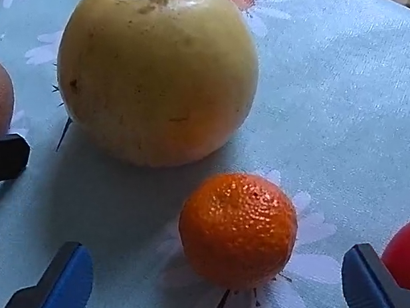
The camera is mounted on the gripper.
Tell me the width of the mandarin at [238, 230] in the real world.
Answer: ~3.5cm
